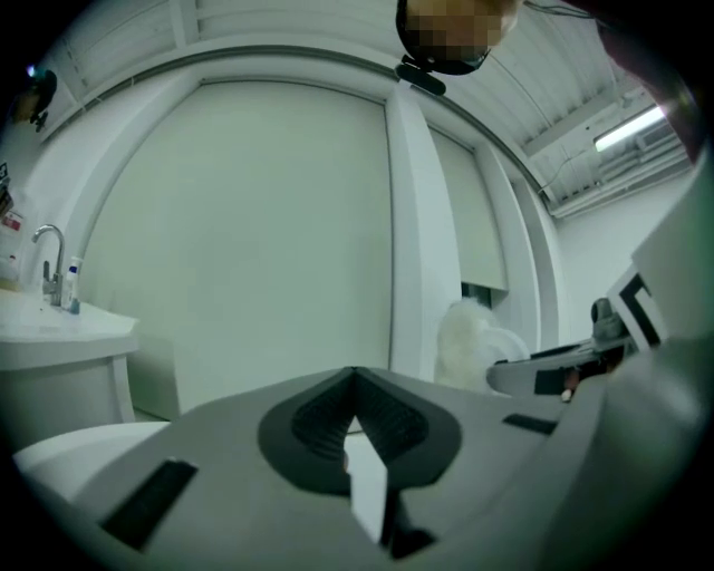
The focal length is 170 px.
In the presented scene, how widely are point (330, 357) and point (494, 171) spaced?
1.952m

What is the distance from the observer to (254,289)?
1.812ft

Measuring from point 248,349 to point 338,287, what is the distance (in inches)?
16.41

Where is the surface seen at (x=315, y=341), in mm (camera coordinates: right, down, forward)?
(-158, 215, 611)

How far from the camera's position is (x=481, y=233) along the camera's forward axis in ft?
3.232

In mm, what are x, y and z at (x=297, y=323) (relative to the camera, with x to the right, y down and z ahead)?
(-222, 144, 599)

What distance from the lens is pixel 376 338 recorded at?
2.289 ft

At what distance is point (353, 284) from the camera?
713mm

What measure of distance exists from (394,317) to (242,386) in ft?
2.179

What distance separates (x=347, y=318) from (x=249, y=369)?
1.367ft

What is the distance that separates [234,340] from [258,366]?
0.399ft

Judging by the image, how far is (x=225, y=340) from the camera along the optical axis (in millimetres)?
479

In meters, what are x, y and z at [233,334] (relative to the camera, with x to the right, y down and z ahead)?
(-0.427, 0.168, 0.495)

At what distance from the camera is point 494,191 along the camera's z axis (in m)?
1.066

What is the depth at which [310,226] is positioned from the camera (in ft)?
2.238

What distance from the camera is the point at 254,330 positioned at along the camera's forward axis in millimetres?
530

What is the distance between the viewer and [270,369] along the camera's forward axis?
0.525 meters
